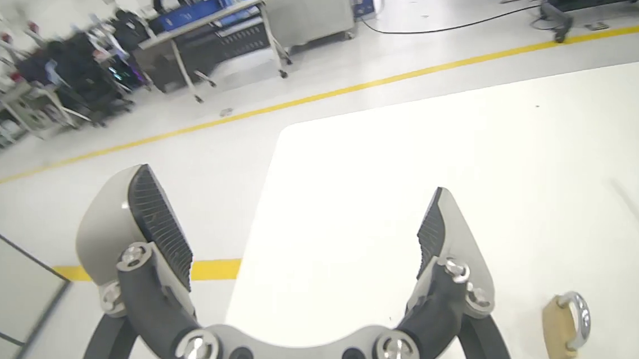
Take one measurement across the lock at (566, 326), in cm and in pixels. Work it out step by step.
Actual size ≈ 4.5 cm
Edge pixels: (561, 295), (573, 358)
Size in pixels = sqrt((573 - 561)^2 + (358 - 295)^2) = 64 px
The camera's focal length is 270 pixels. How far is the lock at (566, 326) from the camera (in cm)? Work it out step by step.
Distance from the camera = focal length * actual size / size in pixels = 270 * 4.5 / 64 = 19.0 cm
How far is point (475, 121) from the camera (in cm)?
39.3
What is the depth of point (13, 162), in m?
3.891
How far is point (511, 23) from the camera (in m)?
1.934
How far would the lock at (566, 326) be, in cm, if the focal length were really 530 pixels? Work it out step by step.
Distance from the camera = focal length * actual size / size in pixels = 530 * 4.5 / 64 = 37.3 cm
